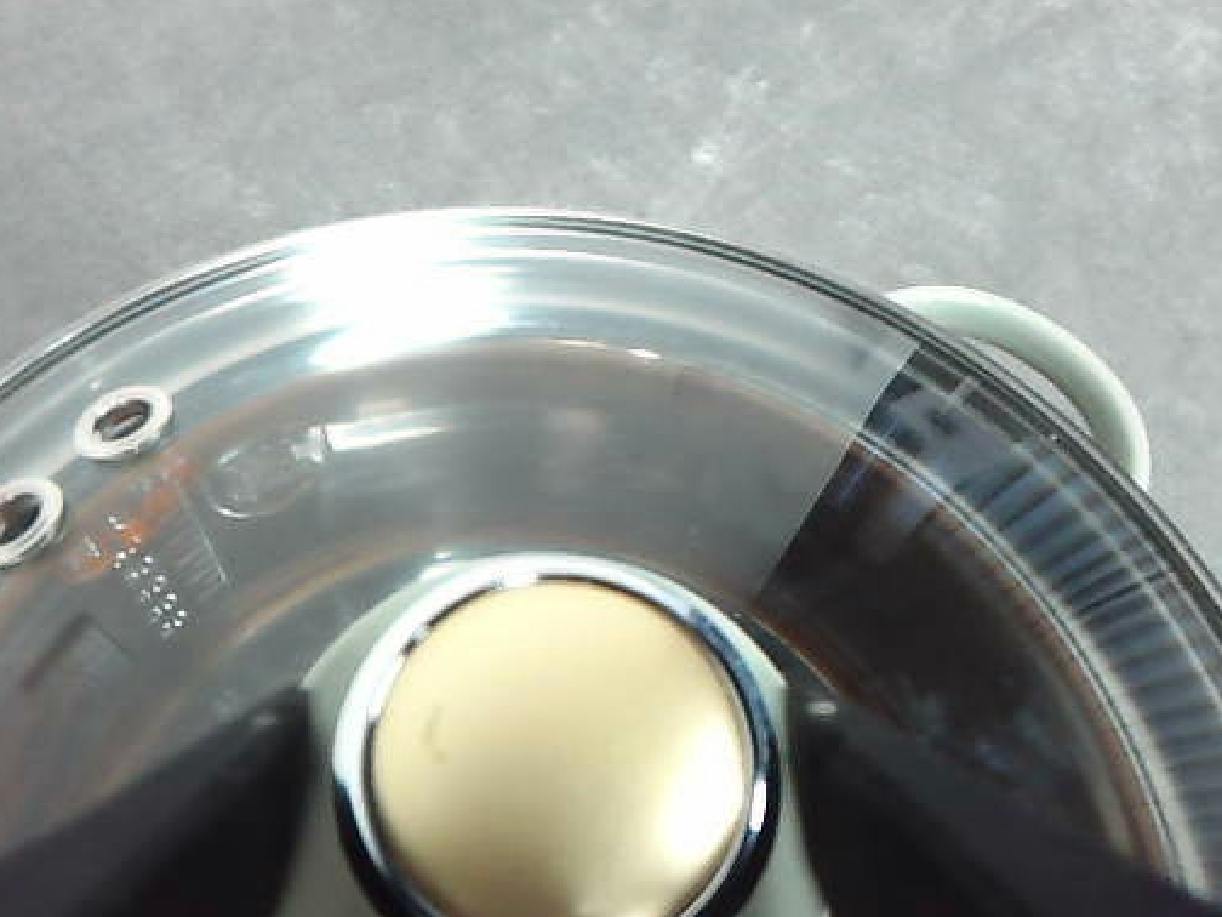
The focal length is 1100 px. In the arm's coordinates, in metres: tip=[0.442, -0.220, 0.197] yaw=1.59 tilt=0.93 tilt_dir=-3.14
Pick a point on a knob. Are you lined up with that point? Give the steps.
Knob: at (566, 760)
Going straight down, the gripper lands at: (545, 717)
Gap right in the image ≈ 0.001 m
Gap up in the image ≈ -0.012 m
Image right, in the arm's axes = (cos(yaw), sin(yaw)) = (cos(1.59), sin(1.59)) = (-0.019, 1.000)
Image up, in the arm's axes = (-sin(yaw), cos(yaw)) = (-1.000, -0.019)
Move = gap right × image right + gap up × image up = 0.001 × (-0.019, 1.000) + (-0.012) × (-1.000, -0.019) = (0.012, 0.001) m
New position = tip + move = (0.442, -0.220) + (0.012, 0.001) = (0.454, -0.219) m
Length of the move = √(0.012² + 0.001²) = 0.012 m
Lined up (within 0.02 m)? 0.012 < 0.02, so yes
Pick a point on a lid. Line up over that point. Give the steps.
Lid: at (483, 396)
Going straight down, the gripper lands at: (545, 717)
Gap right in the image ≈ -0.011 m
Gap up in the image ≈ 0.081 m
Image right, in the arm's axes = (cos(yaw), sin(yaw)) = (cos(1.59), sin(1.59)) = (-0.019, 1.000)
Image up, in the arm's axes = (-sin(yaw), cos(yaw)) = (-1.000, -0.019)
Move = gap right × image right + gap up × image up = -0.011 × (-0.019, 1.000) + 0.081 × (-1.000, -0.019) = (-0.081, -0.013) m
New position = tip + move = (0.442, -0.220) + (-0.081, -0.013) = (0.361, -0.233) m
Length of the move = √((-0.081)² + (-0.013)²) = 0.082 m
Already lined up (within 0.02 m)? 0.082 ≥ 0.02, so no
